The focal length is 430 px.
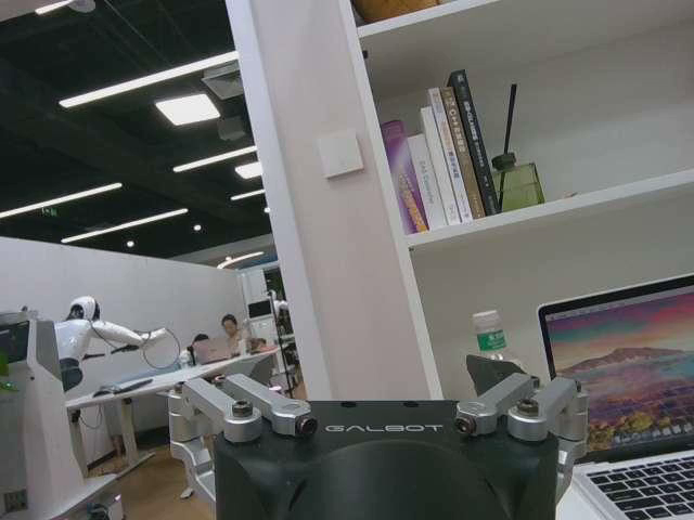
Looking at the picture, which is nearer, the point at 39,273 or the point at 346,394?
the point at 346,394

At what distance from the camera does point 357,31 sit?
682mm

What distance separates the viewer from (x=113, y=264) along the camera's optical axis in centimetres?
480.7

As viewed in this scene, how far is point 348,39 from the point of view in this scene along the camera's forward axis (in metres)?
0.69

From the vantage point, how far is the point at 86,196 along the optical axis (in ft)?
21.95

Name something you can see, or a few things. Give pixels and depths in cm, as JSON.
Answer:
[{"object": "laptop", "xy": [634, 369], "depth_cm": 48.9}]

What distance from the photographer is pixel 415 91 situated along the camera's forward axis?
904 millimetres

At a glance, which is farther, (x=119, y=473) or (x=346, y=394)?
(x=119, y=473)

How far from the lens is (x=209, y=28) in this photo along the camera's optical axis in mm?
4075

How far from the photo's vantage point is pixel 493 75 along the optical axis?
0.89 m

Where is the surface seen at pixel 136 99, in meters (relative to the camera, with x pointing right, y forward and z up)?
(-2.412, 4.893, 1.896)

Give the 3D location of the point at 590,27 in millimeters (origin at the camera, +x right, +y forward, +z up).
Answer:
(458, 792, 442)

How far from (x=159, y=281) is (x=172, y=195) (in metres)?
1.84

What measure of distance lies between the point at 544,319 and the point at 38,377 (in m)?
2.53

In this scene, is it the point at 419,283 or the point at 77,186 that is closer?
the point at 419,283

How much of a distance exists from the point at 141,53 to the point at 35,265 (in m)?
2.29

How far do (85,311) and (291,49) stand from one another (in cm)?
253.3

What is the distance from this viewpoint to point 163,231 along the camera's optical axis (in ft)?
22.46
